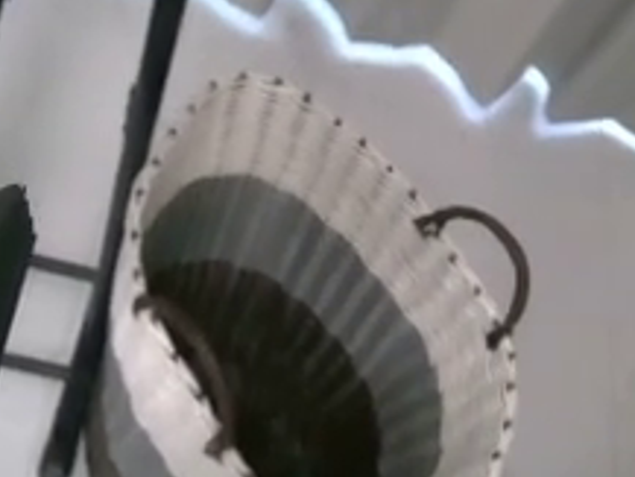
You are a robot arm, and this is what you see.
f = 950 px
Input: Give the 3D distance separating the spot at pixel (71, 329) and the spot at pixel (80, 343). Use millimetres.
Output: 26mm
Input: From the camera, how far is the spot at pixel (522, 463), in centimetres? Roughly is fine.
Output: 132cm
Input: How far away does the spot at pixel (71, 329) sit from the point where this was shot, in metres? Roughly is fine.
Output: 1.20m
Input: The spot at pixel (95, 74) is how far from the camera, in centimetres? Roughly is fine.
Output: 137cm
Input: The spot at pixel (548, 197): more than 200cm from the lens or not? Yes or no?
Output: No
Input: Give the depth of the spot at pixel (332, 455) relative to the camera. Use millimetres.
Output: 1144mm
